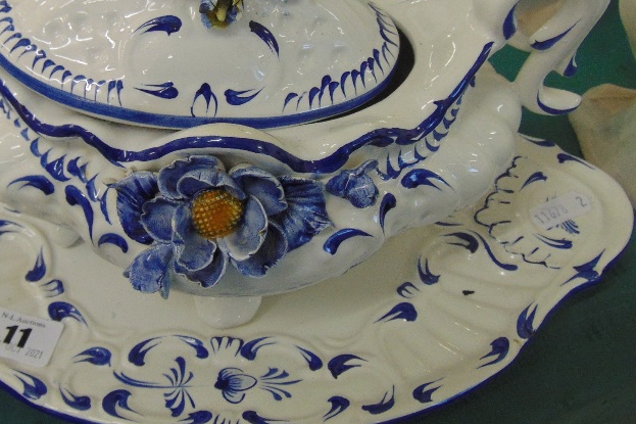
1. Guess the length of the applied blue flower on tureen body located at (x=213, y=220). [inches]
3.4 inches.
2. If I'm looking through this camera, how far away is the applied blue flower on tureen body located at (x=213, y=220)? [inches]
17.4 inches.
